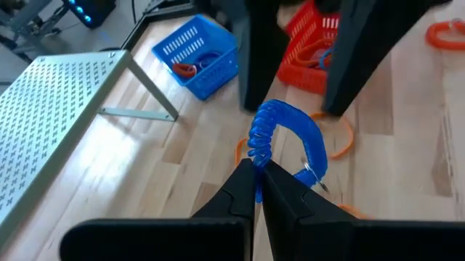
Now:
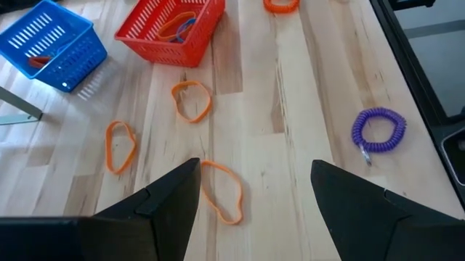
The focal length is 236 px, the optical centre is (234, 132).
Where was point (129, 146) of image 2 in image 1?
hidden
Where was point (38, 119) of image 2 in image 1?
[174, 120]
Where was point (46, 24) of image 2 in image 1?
[192, 36]
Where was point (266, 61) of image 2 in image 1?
[426, 106]
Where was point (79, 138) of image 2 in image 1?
[209, 146]
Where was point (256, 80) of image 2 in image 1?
[412, 125]
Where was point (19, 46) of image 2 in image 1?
[169, 53]
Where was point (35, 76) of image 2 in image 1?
[186, 84]
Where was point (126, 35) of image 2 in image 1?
hidden
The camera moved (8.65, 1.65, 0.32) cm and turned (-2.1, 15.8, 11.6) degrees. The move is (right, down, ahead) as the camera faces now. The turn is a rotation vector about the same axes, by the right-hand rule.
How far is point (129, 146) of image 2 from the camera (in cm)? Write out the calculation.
Same point in image 1: hidden, so can't triangulate
Estimated depth ≈ 29.5 cm
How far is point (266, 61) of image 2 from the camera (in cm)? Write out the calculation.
Same point in image 1: (426, 106)
Lens distortion: small
Without the rotation = (426, 106) rotated by (2.1, -15.8, -11.6) degrees = (329, 75)
Disparity in x = 329 − 266 = 63 px
Pixels from centre = 329 − 234 = 95 px
Depth = (focal length × move right − pixels from centre × move ahead) / disparity = (236 × 8.65 − 95 × 0.32) / 63 = (2041.4 − 30.4) / 63 = 2011 / 63 = 31.9 cm
